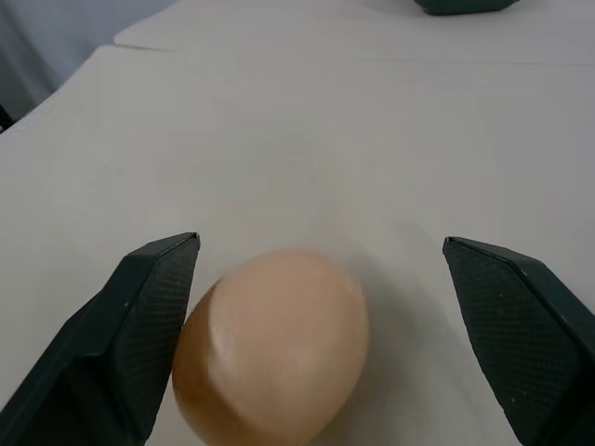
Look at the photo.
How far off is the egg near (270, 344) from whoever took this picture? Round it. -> 7 cm
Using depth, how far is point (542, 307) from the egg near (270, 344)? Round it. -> 5 cm
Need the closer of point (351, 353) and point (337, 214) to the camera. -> Point (351, 353)
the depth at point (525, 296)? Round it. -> 7 cm
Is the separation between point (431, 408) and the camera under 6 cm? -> No
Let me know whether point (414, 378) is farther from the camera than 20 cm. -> No
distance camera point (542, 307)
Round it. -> 6 cm
